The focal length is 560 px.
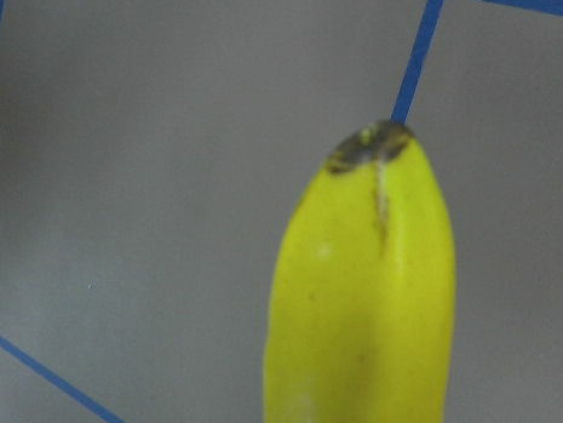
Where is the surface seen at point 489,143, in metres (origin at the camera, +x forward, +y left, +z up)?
(0.326, -0.124, 0.040)

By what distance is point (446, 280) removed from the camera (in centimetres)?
11.5

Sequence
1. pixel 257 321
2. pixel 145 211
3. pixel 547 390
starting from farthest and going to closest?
pixel 145 211, pixel 257 321, pixel 547 390

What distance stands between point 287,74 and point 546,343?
0.239m

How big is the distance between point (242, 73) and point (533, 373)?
276 mm

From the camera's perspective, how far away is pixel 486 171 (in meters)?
0.329

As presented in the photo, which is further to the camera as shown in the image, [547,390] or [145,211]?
[145,211]

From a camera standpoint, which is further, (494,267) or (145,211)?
(145,211)

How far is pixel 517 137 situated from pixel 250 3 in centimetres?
20.8

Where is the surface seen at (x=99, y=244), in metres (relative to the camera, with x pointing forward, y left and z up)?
(0.487, 0.155, -0.028)

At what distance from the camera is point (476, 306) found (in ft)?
1.107

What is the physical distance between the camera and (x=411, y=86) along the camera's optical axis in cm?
34.7

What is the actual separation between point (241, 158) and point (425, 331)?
31.3 centimetres

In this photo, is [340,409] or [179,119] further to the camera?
[179,119]

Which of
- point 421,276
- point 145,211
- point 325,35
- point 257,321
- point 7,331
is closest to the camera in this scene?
point 421,276

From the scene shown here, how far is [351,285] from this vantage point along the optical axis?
0.109m

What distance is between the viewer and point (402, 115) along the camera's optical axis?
0.351 m

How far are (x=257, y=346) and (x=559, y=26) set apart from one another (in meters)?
0.291

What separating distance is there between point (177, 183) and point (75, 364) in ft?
0.659

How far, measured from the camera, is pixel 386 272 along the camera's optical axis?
10.8cm

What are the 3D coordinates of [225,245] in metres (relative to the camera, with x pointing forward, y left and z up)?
(0.424, 0.042, -0.025)

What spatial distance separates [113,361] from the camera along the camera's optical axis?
490 millimetres

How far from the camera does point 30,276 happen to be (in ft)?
1.748
